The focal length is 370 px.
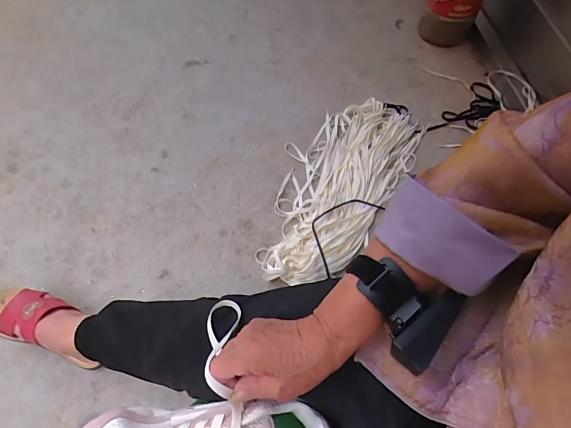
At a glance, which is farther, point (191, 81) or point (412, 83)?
point (412, 83)

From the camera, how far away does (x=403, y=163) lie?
93.0 cm

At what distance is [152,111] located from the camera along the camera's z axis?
958 mm

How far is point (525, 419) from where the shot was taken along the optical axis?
7.83 inches

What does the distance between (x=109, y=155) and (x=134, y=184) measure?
0.447 feet

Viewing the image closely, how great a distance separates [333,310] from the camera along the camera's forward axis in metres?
0.304

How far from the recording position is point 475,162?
27.3 cm

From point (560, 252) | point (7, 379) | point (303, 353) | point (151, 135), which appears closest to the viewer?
point (560, 252)

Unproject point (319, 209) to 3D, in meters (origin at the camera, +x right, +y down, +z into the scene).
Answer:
(0.075, -0.009, 0.813)

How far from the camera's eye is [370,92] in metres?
1.084

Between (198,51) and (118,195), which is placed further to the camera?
(198,51)

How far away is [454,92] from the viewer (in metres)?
1.087

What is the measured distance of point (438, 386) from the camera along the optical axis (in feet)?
1.008

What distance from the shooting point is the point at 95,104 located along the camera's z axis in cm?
97.1

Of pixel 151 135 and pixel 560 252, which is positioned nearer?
pixel 560 252

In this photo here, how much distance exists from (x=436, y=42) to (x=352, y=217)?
0.817 m

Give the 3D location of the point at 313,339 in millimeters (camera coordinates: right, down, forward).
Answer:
(22, 102, 297)

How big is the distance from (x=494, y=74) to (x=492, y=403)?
1103mm

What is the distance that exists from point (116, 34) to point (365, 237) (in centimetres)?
101.5

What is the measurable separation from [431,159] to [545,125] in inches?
28.99

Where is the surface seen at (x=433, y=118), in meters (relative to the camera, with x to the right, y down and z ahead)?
(0.413, -0.265, 1.025)

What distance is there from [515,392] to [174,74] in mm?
1050

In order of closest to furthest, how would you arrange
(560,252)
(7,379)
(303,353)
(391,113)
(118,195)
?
(560,252), (303,353), (7,379), (118,195), (391,113)
